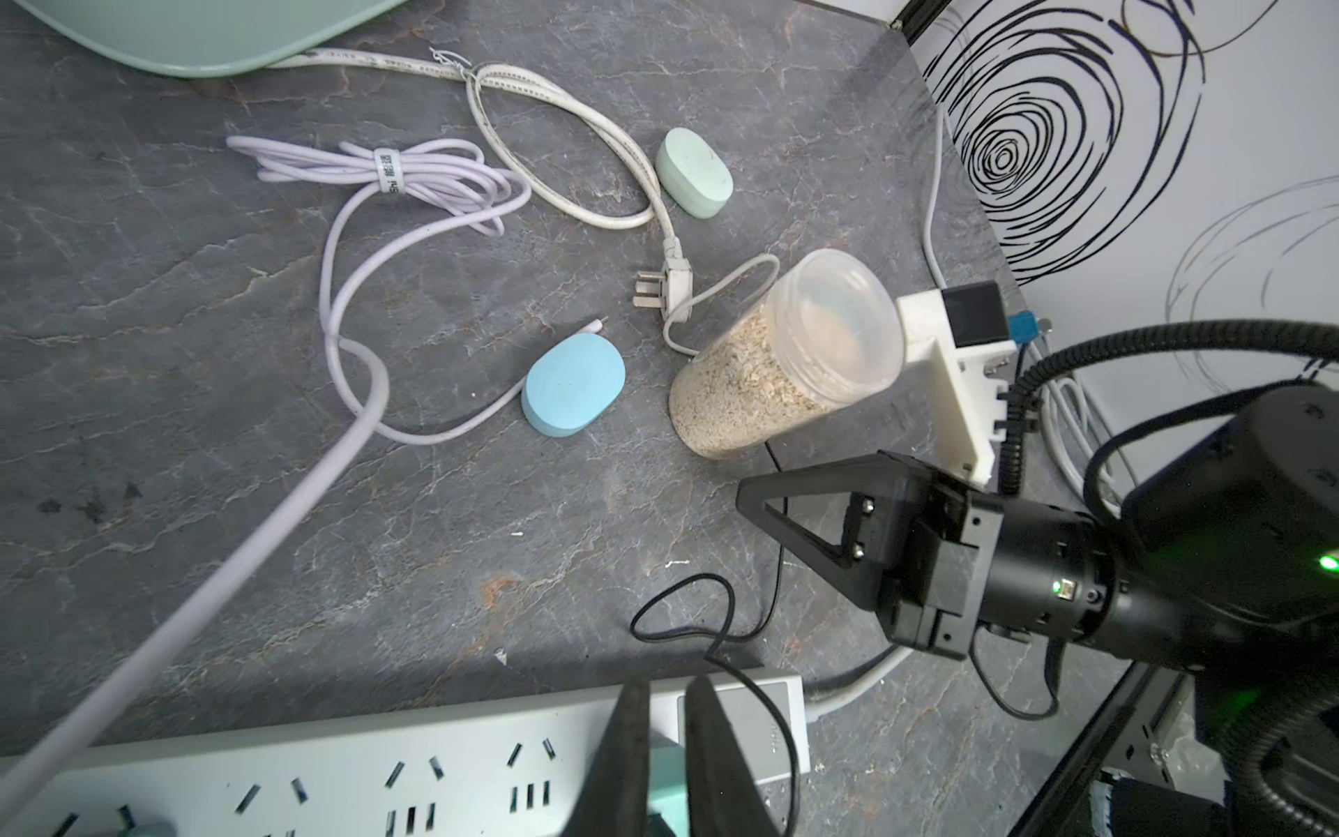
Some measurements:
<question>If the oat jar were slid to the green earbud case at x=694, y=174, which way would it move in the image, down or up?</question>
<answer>Up.</answer>
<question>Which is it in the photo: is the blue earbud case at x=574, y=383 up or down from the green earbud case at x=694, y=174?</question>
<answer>Down.</answer>
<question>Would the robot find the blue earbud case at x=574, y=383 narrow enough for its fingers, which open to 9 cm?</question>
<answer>Yes.</answer>
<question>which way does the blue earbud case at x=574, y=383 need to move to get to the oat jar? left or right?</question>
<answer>Right.</answer>
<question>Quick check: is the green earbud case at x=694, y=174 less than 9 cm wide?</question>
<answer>Yes.</answer>
